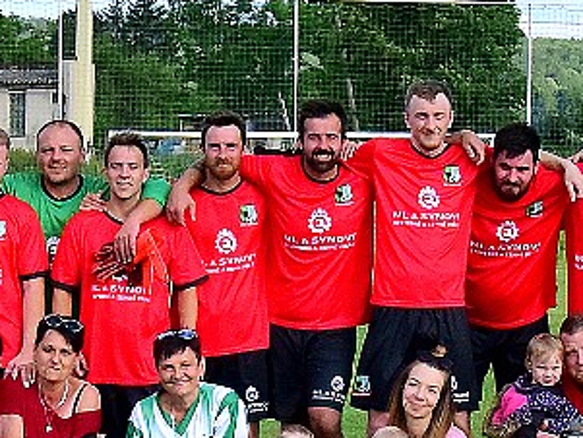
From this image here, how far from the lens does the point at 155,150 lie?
16.7 meters

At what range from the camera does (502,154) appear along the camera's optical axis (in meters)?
7.81

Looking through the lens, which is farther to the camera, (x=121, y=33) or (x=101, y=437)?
(x=121, y=33)

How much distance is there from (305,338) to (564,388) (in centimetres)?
108

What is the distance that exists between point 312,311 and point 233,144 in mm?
761

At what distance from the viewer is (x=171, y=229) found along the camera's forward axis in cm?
765

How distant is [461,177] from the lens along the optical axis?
7916 millimetres

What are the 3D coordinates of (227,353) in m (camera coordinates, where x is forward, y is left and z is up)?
(7.81, 0.26, -0.55)

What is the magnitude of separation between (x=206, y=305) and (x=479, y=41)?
1198 cm

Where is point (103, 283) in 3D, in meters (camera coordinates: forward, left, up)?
(7.63, 0.75, -0.26)

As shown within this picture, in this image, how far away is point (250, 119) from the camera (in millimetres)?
18676

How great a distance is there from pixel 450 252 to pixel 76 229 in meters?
1.52

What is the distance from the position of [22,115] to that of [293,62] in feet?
12.3

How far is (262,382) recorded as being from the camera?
7.90 m

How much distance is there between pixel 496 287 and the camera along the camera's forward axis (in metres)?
8.01

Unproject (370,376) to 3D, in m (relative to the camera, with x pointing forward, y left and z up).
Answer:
(7.85, -0.32, -0.64)

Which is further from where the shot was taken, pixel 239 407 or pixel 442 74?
pixel 442 74

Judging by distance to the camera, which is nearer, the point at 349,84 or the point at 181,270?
the point at 181,270

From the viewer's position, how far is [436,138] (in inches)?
308

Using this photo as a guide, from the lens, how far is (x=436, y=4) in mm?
19404

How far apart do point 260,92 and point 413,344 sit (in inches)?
438
